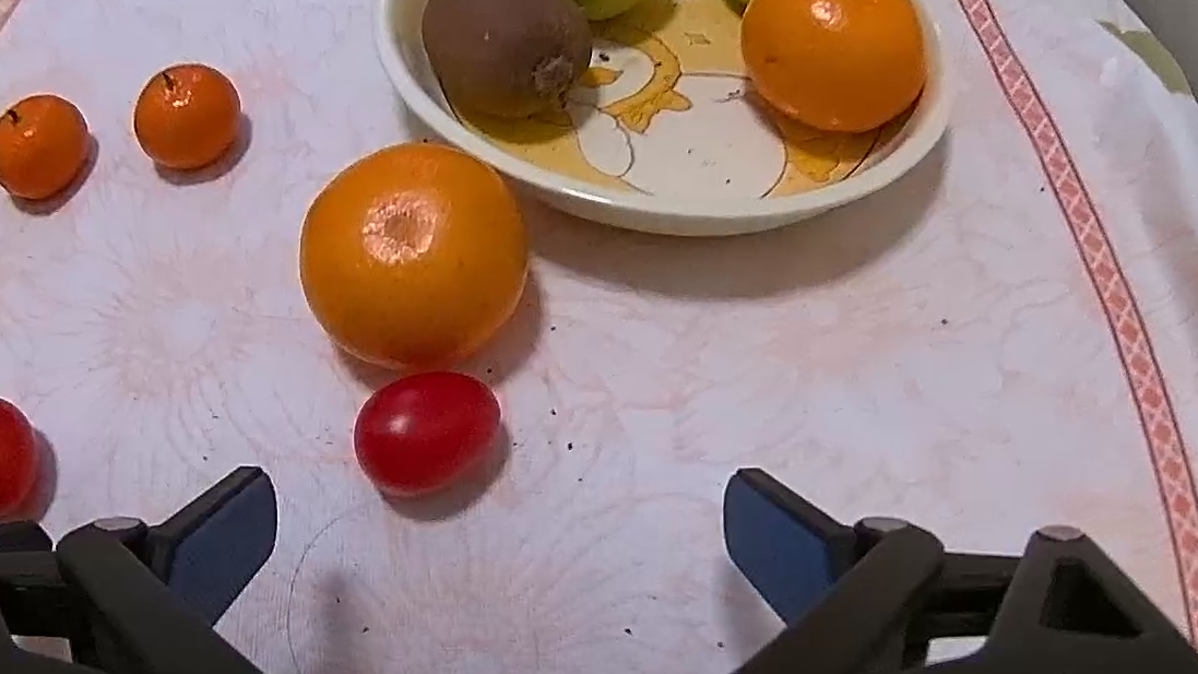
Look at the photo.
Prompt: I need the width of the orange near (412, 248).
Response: Somewhere near 0.056 metres.

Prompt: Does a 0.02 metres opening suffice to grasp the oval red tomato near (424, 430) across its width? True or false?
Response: false

